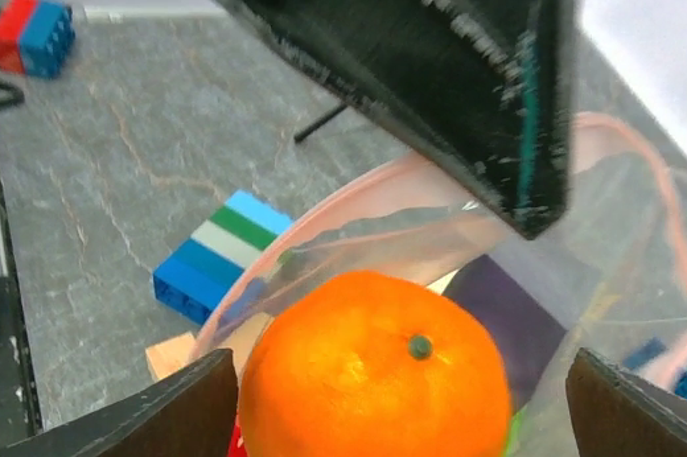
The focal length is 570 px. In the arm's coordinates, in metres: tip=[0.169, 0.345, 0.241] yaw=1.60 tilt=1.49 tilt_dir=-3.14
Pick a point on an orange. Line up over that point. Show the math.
Orange: at (377, 406)
Going straight down, the gripper lands at: (402, 359)
Error right in the image ≈ -0.009 m
Error up in the image ≈ -0.019 m
Image right, in the arm's axes = (cos(yaw), sin(yaw)) = (cos(1.60), sin(1.60)) = (-0.029, 1.000)
Image up, in the arm's axes = (-sin(yaw), cos(yaw)) = (-1.000, -0.029)
Move = error right * image right + error up * image up = -0.009 * (-0.029, 1.000) + (-0.019) * (-1.000, -0.029) = (0.019, -0.008) m
Goal = tip + move = (0.169, 0.345) + (0.019, -0.008) = (0.188, 0.337) m
Length of the move = sqrt(0.019^2 + (-0.008)^2) = 0.021 m
Lined up before the move (within 0.02 m)? 0.021 >= 0.02, so no
